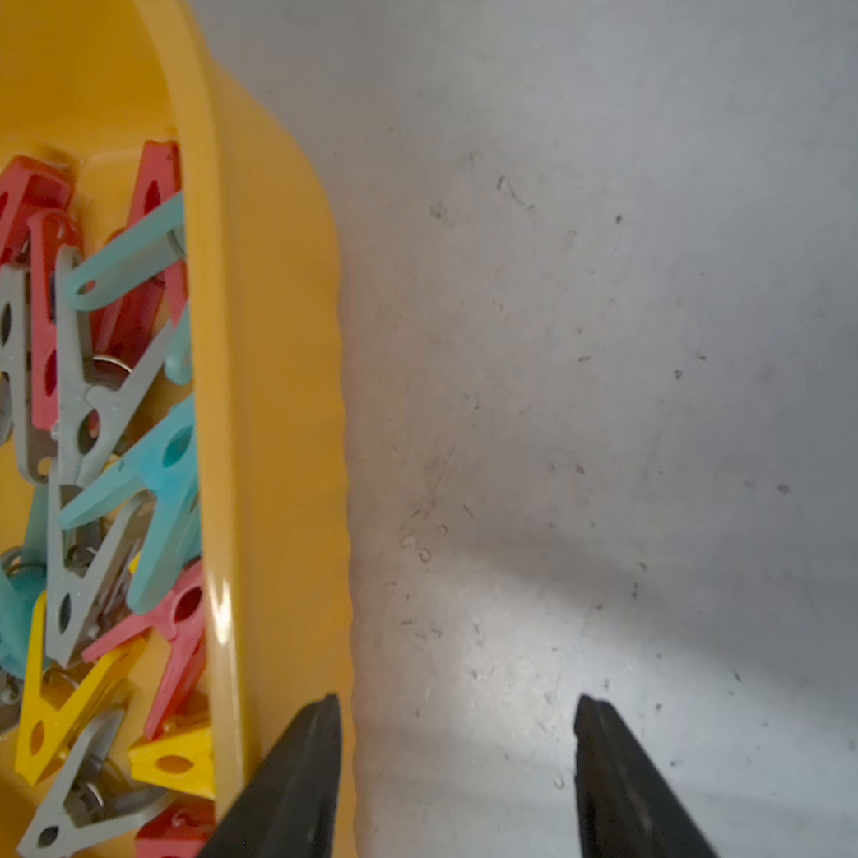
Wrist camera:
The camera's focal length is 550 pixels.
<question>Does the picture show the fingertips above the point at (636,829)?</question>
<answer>Yes.</answer>
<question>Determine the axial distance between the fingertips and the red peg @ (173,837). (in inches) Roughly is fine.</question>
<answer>1 inch.</answer>
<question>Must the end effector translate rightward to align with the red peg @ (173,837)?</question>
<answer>No.</answer>
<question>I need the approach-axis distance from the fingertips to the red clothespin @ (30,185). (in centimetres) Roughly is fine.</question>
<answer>10 centimetres.</answer>
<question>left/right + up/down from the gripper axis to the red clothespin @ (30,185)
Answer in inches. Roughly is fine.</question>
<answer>Go 5 inches left and 3 inches up.</answer>
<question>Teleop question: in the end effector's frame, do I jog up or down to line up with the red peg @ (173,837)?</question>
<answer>Move the gripper down.</answer>
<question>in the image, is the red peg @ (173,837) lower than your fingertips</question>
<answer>Yes.</answer>
